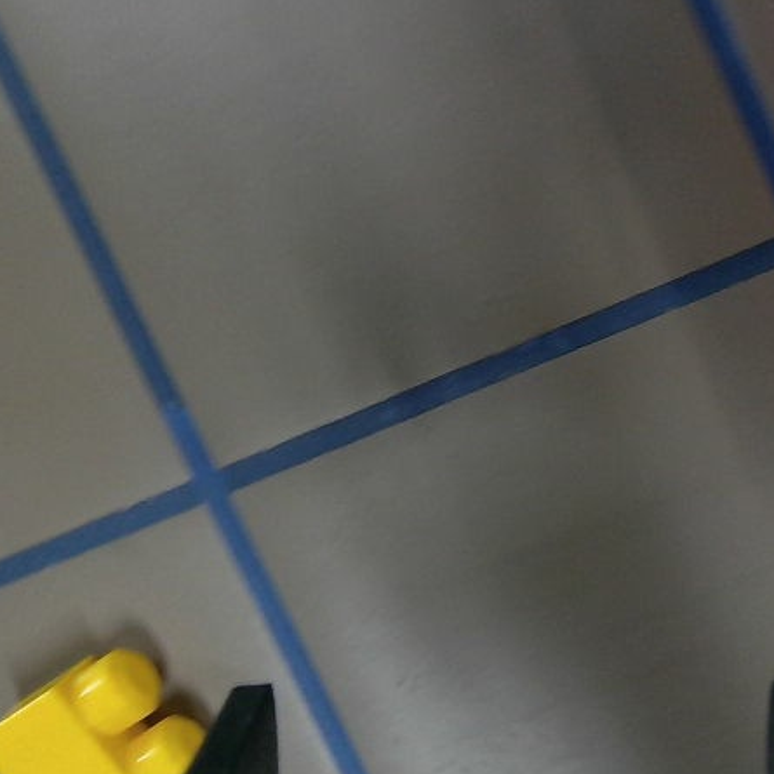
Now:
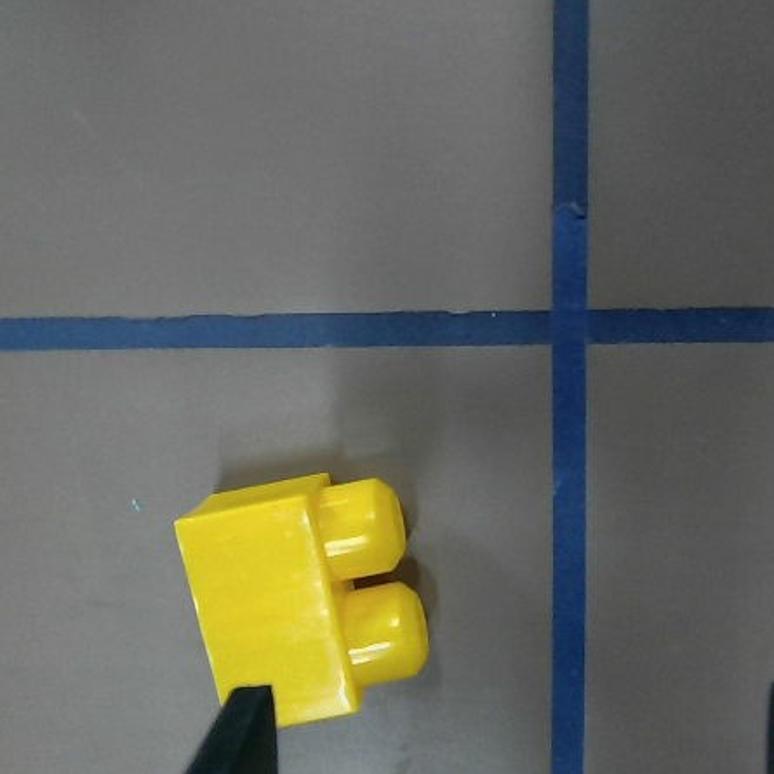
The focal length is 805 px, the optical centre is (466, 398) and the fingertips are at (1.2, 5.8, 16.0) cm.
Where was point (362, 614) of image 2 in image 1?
[139, 755]
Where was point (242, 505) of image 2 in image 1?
[15, 707]
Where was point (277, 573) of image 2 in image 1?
[59, 750]
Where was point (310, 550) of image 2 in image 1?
[74, 726]
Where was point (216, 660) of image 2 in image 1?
out of view
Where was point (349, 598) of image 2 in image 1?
[132, 743]
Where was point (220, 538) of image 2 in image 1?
[9, 741]
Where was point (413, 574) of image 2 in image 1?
[182, 700]
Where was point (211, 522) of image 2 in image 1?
out of view
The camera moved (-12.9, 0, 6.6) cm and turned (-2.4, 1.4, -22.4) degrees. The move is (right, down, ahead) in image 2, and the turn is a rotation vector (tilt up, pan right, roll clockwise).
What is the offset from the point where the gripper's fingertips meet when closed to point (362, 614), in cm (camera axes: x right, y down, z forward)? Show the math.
Match in image 1: (139, 755)
Lens distortion: small
Without the rotation = (139, 755) rotated by (2.4, -1.4, 22.4) degrees = (16, 566)
Shift in x = 16 - 362 = -346 px
Pixels from centre = 16 - 466 = -450 px
Depth = (focal length * move right - pixels from centre * move ahead) / shift = (805 * (-12.9) - (-450) * 6.6) / (-346) = (-10384.5 - (-2970)) / (-346) = -7414.5 / (-346) = 21.4 cm
Right of the camera = (x - centre x) * depth / focal length = (362 - 466) * 21.4 / 805 = -2.8 cm
Down from the camera = (y - centre y) * depth / focal length = (614 - 398) * 21.4 / 805 = 5.7 cm
From the fingertips = (right, down, depth) - fingertips = (-2.8, 5.7, 21.4) - (1.2, 5.8, 16.0) = (-4.0, -0.1, 5.4) cm
Between the fingers? no
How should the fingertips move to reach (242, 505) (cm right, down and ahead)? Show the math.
Match in image 1: (15, 707)
Lens distortion: small
Without the rotation = (15, 707) rotated by (2.4, -1.4, 22.4) degrees = (-84, 476)
Shift in x = -84 - 242 = -326 px
Pixels from centre = -84 - 466 = -550 px
Depth = (focal length * move right - pixels from centre * move ahead) / shift = (805 * (-12.9) - (-550) * 6.6) / (-326) = (-10384.5 - (-3630)) / (-326) = -6754.5 / (-326) = 20.7 cm
Right of the camera = (x - centre x) * depth / focal length = (242 - 466) * 20.7 / 805 = -5.8 cm
Down from the camera = (y - centre y) * depth / focal length = (505 - 398) * 20.7 / 805 = 2.8 cm
From the fingertips = (right, down, depth) - fingertips = (-5.8, 2.8, 20.7) - (1.2, 5.8, 16.0) = (-7.0, -3.0, 4.7) cm
Between the fingers? no
